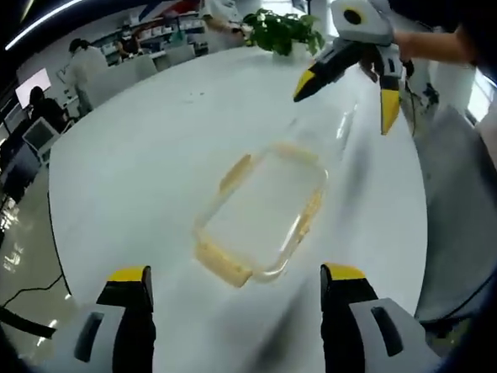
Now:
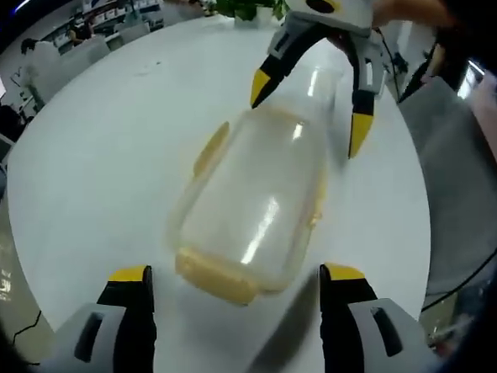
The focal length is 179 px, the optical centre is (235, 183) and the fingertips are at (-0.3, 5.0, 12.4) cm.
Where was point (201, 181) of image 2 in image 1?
[224, 196]
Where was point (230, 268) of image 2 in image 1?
[234, 255]
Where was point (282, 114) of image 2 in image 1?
[299, 152]
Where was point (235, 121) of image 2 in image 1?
[258, 152]
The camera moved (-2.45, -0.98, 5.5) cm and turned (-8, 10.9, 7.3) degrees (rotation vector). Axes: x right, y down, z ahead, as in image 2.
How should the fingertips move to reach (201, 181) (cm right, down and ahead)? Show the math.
In image 1: (224, 196)
Lens distortion: small
Corrected for the turn = (224, 196) rotated by (8, -10.9, -7.3) degrees = (189, 175)
Parallax in x = 189 − 201 = -12 px
Pixels from centre = 189 − 235 = -46 px
Depth = (focal length × move right − pixels from centre × move ahead) ÷ parallax = (179 × (-2.45) − (-46) × 5.5) ÷ (-12) = (-438.55 − (-253)) ÷ (-12) = -185.55 ÷ (-12) = 15.5 cm
Right of the camera = (x − centre x) × depth ÷ focal length = (201 − 235) × 15.5 ÷ 179 = -2.9 cm
Down from the camera = (y − centre y) × depth ÷ focal length = (181 − 183) × 15.5 ÷ 179 = -0.2 cm
From the fingertips = (right, down, depth) − fingertips = (-2.9, -0.2, 15.5) − (-0.3, 5.0, 12.4) = (-2.6, -5.2, 3.1) cm
If I closed now, would that point be between the fingertips? no
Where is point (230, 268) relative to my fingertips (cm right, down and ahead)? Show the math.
In image 1: (234, 255)
Lens distortion: small
Corrected for the turn = (234, 255) rotated by (8, -10.9, -7.3) degrees = (208, 230)
Parallax in y = 230 − 268 = -38 px
Pixels from centre = 230 − 183 = 47 px
Depth = (focal length × move down − pixels from centre × move ahead) ÷ parallax = (179 × (-0.98) − 47 × 5.5) ÷ (-38) = (-175.42 − 258.5) ÷ (-38) = -433.92 ÷ (-38) = 11.4 cm
Right of the camera ≈ -0.3 cm
Down from the camera ≈ 5.9 cm
From the fingertips = (right, down, depth) − fingertips = (-0.3, 5.9, 11.4) − (-0.3, 5.0, 12.4) = (0.0, 0.9, -1.0) cm
If I closed now, would that point be between the fingertips? yes
